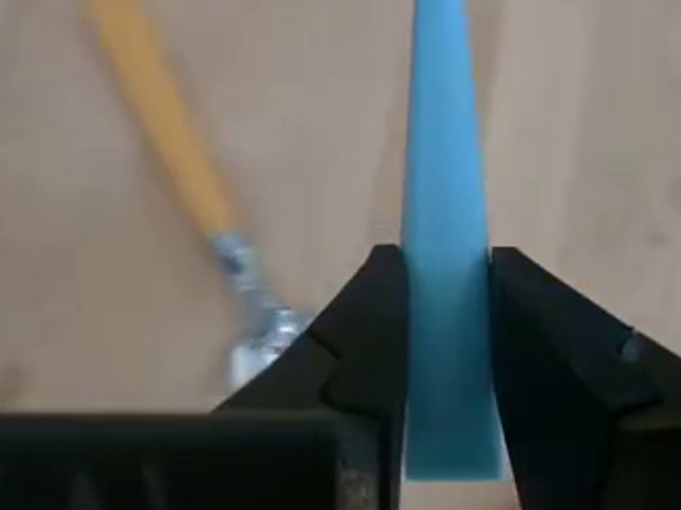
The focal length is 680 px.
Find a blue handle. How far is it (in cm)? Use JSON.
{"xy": [453, 448], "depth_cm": 9.0}
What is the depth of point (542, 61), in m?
0.306
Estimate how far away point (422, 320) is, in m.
0.098
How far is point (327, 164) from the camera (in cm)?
26.4
